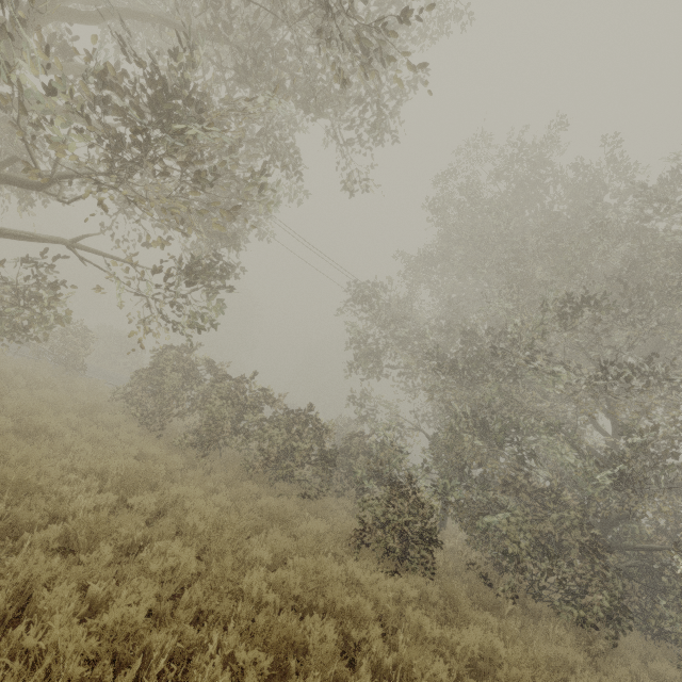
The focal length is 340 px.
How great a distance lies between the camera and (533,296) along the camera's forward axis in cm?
1226

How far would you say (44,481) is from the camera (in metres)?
5.38

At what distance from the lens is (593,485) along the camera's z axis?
7973 mm

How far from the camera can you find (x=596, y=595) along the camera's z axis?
26.0 ft

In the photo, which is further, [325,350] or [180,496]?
[325,350]

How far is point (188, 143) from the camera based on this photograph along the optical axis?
15.3 ft

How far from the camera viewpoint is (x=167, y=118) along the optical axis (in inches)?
191

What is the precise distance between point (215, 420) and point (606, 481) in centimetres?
1034

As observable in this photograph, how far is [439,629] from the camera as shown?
228 inches

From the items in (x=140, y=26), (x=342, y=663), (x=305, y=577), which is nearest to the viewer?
(x=342, y=663)

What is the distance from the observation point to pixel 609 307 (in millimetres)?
6875

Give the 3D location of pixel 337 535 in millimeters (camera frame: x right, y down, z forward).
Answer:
(-92, 4808, 8430)

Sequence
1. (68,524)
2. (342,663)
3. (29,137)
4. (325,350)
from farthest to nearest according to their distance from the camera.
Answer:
(325,350), (29,137), (68,524), (342,663)

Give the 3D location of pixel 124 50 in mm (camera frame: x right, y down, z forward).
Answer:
(-3065, -4105, 4820)

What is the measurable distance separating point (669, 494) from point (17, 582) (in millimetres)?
14779

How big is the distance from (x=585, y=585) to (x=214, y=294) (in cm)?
1211

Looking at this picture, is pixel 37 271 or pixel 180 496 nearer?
pixel 180 496

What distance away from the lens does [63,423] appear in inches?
351

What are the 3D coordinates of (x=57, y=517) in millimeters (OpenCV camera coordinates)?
(-4385, 2723, 5266)

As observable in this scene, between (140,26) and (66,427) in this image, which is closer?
(66,427)

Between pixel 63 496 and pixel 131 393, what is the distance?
26.8 feet

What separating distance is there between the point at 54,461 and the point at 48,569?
12.9 ft

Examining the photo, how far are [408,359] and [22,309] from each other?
11.8 metres
